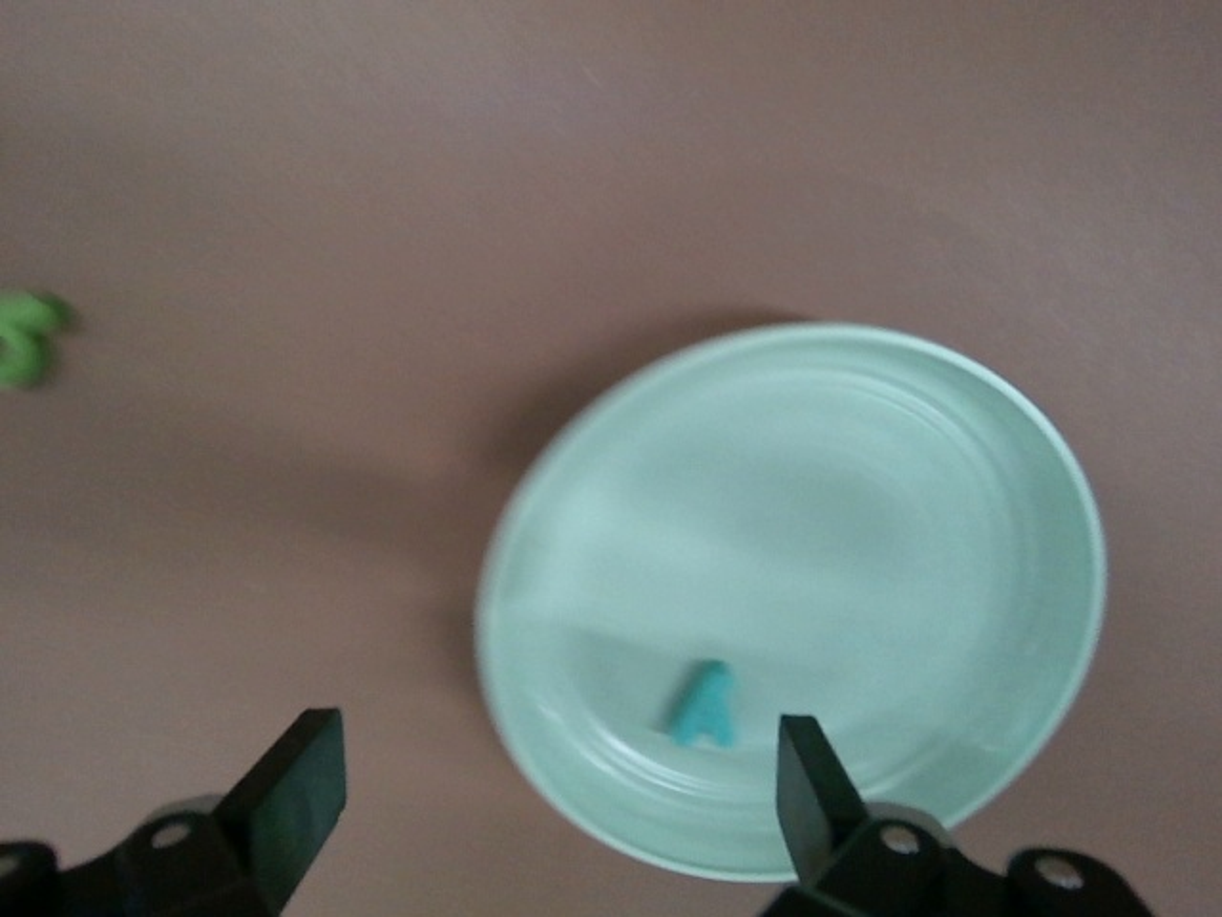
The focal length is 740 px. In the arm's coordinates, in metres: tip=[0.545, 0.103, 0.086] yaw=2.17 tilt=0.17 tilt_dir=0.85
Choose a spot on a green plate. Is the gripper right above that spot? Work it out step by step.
Green plate: pixel (833, 511)
Spot straight below the gripper: (568, 578)
Offset right in the picture ≈ 0.087 m
Offset up in the picture ≈ 0.018 m
Picture right, in the arm's axes = (cos(yaw), sin(yaw)) = (cos(2.17), sin(2.17)) = (-0.564, 0.826)
Picture up, in the arm's axes = (-sin(yaw), cos(yaw)) = (-0.826, -0.564)
Move = offset right × picture right + offset up × picture up = 0.087 × (-0.564, 0.826) + 0.018 × (-0.826, -0.564) = (-0.064, 0.062) m
Target = tip + move = (0.545, 0.103) + (-0.064, 0.062) = (0.481, 0.165) m
Distance to move = √((-0.064)² + 0.062²) = 0.089 m
Lined up (within 0.02 m)? 0.089 ≥ 0.02, so no
